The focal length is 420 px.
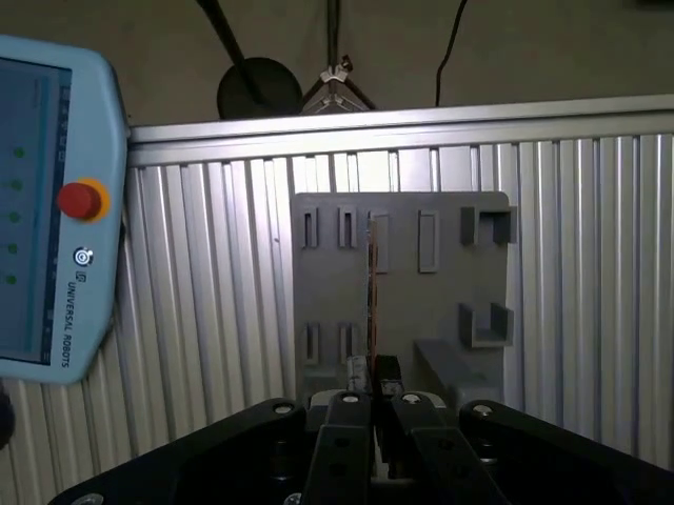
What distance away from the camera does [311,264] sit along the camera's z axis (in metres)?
0.39

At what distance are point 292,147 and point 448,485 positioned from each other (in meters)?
0.35

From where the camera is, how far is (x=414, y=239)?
39.2 cm

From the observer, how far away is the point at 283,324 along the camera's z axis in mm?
408

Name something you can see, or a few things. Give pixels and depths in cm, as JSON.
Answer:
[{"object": "grey fixture tray", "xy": [452, 273], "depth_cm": 39.9}]

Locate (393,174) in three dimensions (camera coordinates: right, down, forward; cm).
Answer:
(5.3, -7.9, 39.7)

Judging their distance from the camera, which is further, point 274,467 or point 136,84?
point 136,84

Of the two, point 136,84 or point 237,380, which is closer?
point 237,380

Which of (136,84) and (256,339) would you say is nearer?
(256,339)

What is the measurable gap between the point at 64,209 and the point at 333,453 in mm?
338

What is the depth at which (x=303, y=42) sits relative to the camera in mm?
1110

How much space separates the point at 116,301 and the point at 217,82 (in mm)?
873

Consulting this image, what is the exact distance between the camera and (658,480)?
0.263 feet

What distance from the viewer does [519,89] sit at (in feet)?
3.69

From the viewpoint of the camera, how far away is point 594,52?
1.12 meters

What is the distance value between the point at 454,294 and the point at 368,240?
99 mm

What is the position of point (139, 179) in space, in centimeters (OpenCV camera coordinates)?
(-18.8, -7.4, 39.2)

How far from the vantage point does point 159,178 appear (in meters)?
0.39
